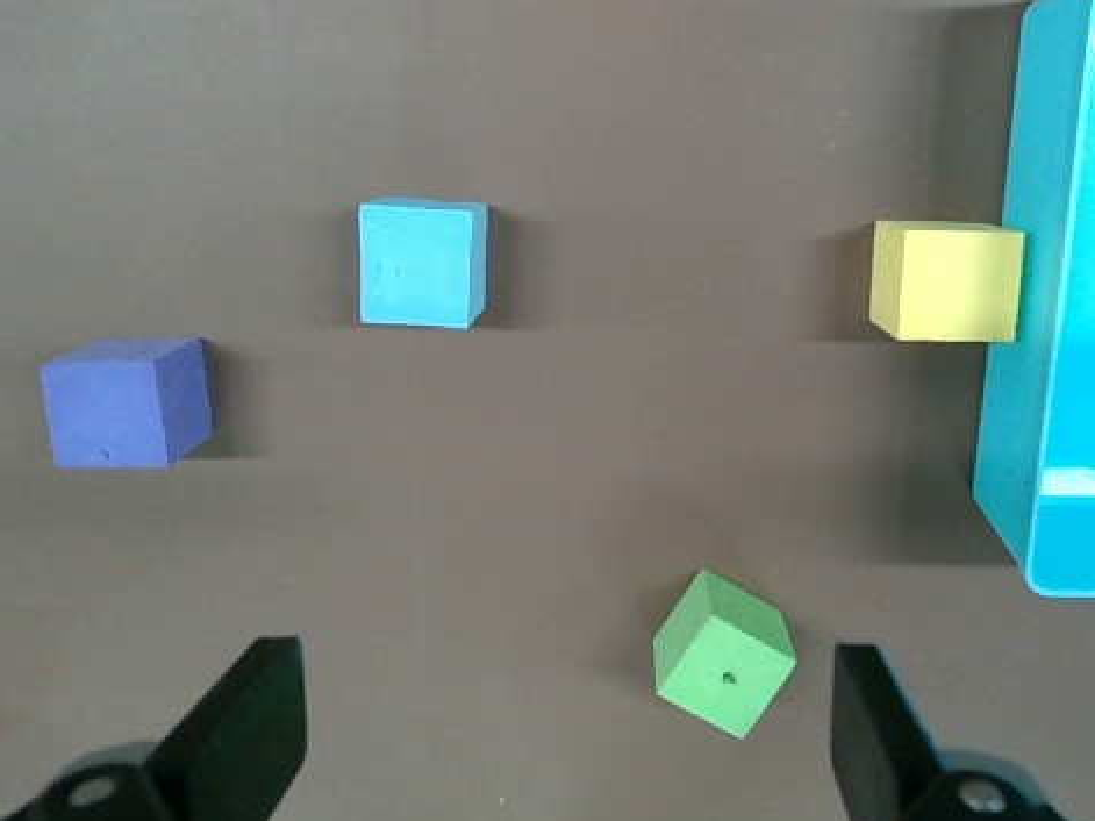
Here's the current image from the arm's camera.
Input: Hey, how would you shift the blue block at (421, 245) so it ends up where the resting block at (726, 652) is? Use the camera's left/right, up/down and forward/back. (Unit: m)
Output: Right 0.164 metres, then down 0.231 metres, then forward 0.050 metres
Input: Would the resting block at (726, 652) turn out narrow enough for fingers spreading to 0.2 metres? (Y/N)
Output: Y
